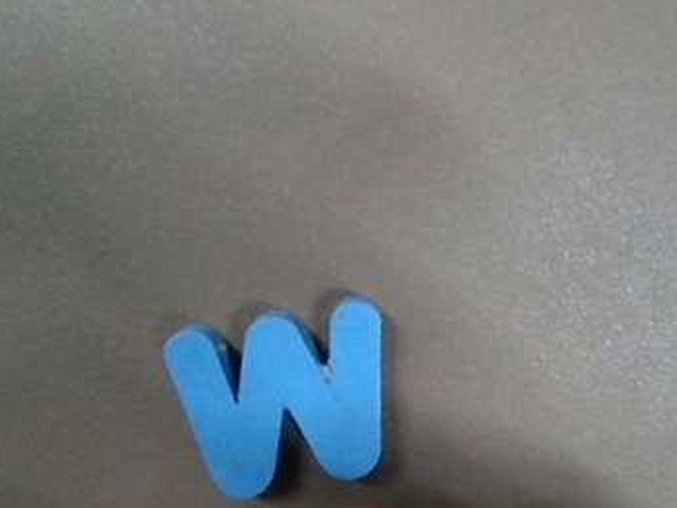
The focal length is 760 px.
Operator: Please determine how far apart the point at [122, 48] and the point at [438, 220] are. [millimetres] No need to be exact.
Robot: 66 millimeters
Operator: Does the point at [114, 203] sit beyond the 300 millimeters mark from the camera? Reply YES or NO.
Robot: NO
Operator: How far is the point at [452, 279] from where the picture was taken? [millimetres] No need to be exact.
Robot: 141 millimeters
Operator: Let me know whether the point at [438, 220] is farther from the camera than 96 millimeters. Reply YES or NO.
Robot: YES
